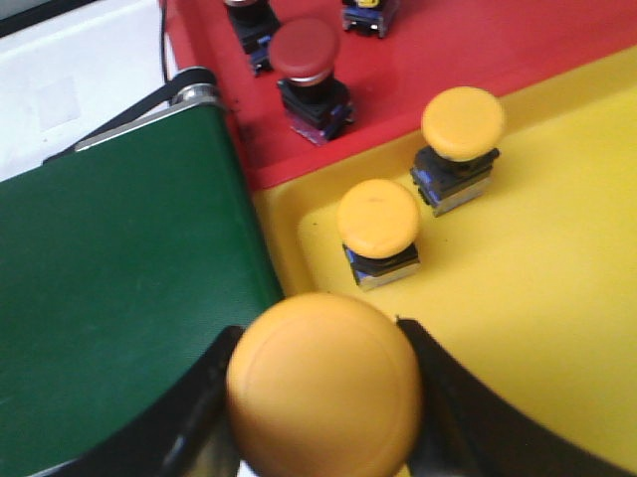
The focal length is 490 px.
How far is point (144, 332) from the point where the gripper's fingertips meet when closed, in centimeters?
13.3

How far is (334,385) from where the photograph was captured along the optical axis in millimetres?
91

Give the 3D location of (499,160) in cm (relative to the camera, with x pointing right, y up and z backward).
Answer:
(11.2, 4.1, -30.1)

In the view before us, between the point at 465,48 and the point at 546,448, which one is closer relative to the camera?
the point at 546,448

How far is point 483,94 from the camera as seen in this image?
0.231 meters

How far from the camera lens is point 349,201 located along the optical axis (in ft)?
0.729

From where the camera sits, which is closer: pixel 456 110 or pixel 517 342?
pixel 456 110

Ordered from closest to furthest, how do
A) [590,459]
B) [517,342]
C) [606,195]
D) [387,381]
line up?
1. [590,459]
2. [387,381]
3. [517,342]
4. [606,195]

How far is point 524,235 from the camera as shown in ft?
0.926

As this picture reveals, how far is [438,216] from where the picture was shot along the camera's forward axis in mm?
291

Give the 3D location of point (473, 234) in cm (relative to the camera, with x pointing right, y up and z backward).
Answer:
(9.2, -0.4, -28.6)

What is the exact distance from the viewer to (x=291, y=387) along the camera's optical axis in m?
0.091

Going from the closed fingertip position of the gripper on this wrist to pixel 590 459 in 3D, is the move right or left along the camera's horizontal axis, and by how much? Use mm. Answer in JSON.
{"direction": "right", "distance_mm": 32}

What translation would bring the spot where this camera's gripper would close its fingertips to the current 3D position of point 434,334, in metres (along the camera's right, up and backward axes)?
(0.062, -0.027, -0.152)

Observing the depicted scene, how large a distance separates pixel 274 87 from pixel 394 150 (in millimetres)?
107

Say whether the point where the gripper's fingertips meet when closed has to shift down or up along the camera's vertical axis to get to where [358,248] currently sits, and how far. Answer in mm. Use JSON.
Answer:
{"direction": "up", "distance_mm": 22}

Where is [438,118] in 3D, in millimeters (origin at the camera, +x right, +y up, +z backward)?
(58, 51, -231)

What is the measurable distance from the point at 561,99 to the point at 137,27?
0.311 m

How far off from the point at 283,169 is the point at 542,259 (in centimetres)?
15.5

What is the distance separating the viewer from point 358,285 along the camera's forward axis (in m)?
0.270

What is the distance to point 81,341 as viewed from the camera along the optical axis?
224 millimetres

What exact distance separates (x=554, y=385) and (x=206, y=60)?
29.4cm

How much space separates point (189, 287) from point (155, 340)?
0.089ft

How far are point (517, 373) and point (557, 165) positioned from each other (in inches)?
4.94

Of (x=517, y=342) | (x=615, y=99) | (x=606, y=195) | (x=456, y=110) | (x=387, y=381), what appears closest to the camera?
(x=387, y=381)

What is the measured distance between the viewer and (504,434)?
0.070 meters

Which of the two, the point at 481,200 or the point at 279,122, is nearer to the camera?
the point at 481,200
